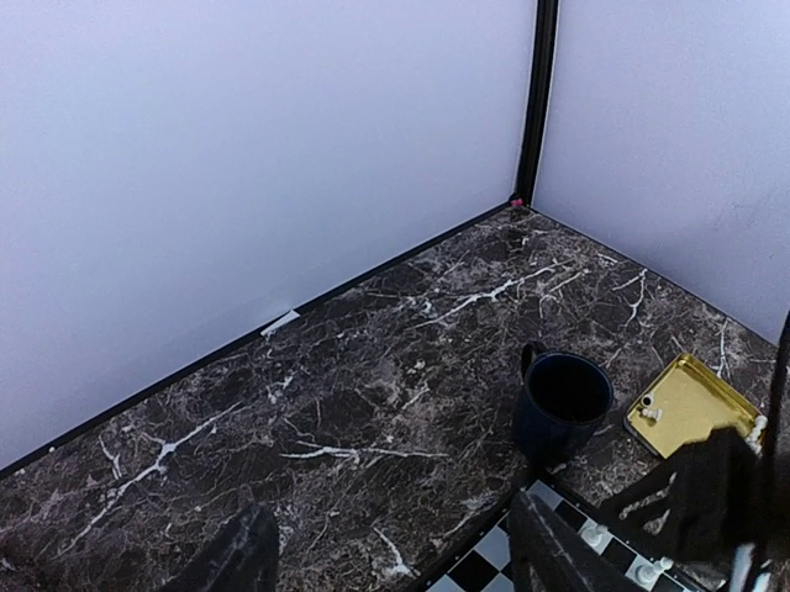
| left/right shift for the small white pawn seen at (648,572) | Right by 0.23 m |
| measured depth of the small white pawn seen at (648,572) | 0.27 m |
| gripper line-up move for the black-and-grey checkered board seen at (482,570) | Right by 0.08 m, down by 0.24 m |
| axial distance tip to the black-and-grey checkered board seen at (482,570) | 0.12 m |
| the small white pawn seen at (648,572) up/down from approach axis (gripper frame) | Down by 0.25 m |
